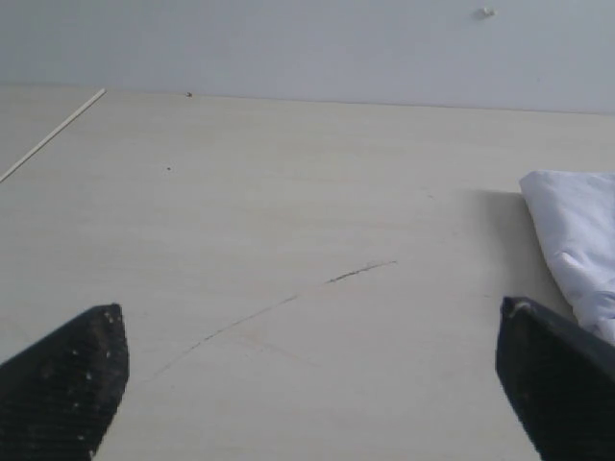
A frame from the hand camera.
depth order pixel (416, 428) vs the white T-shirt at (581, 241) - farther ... white T-shirt at (581, 241)
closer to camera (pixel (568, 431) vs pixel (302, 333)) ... pixel (568, 431)
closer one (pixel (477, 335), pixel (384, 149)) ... pixel (477, 335)
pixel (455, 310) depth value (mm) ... 353
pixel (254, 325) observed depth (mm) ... 340
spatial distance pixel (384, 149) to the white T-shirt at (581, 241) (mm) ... 239
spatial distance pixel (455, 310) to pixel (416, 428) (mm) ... 102
